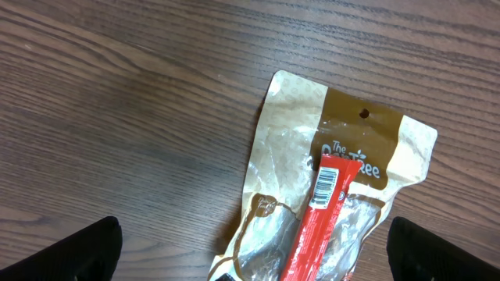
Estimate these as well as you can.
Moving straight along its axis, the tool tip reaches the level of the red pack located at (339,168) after 8.7 centimetres.
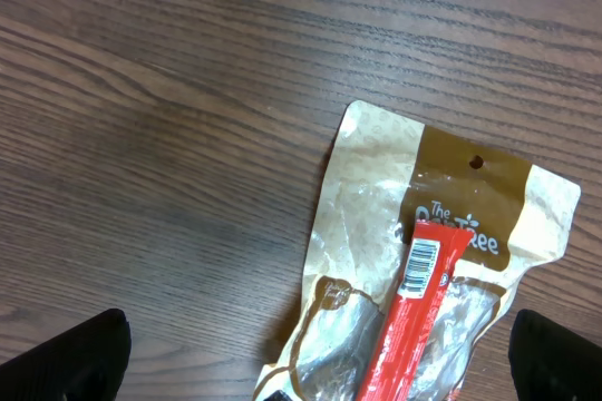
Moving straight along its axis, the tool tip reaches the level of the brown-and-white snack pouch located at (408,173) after 11.5 centimetres.
